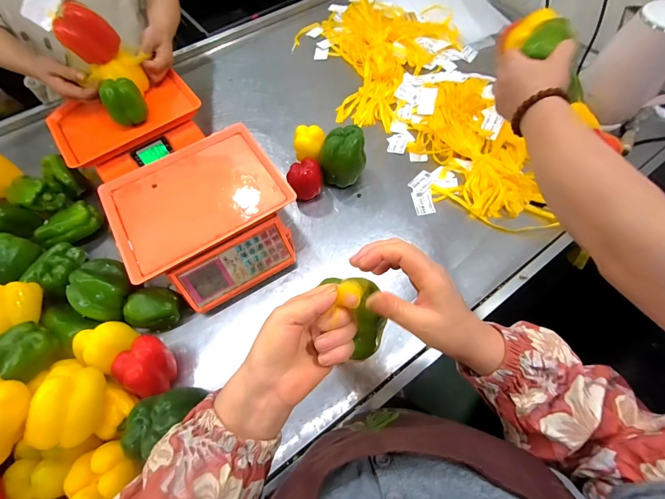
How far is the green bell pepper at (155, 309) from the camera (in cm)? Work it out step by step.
Endpoints: (123, 309), (180, 309)
Physical span ≈ 10.3 cm
Apparent span = 180 − 123 = 57 px
Focal length ≈ 310 px
Depth = focal length × physical span ÷ apparent span = 310 × 10.3 ÷ 57 = 56.0 cm
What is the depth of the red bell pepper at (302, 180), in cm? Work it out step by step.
Endpoints: (297, 162), (312, 199)
Physical span ≈ 8.8 cm
Apparent span = √((312 − 297)² + (199 − 162)²) = 40 px
Depth = focal length × physical span ÷ apparent span = 310 × 8.8 ÷ 40 = 68.2 cm
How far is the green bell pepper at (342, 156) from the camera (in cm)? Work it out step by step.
Endpoints: (342, 126), (342, 188)
Physical span ≈ 13.5 cm
Apparent span = 188 − 126 = 62 px
Depth = focal length × physical span ÷ apparent span = 310 × 13.5 ÷ 62 = 67.5 cm
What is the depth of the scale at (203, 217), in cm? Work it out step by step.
Endpoints: (124, 268), (294, 191)
Physical span ≈ 36.6 cm
Apparent span = √((294 − 124)² + (268 − 191)²) = 187 px
Depth = focal length × physical span ÷ apparent span = 310 × 36.6 ÷ 187 = 60.7 cm
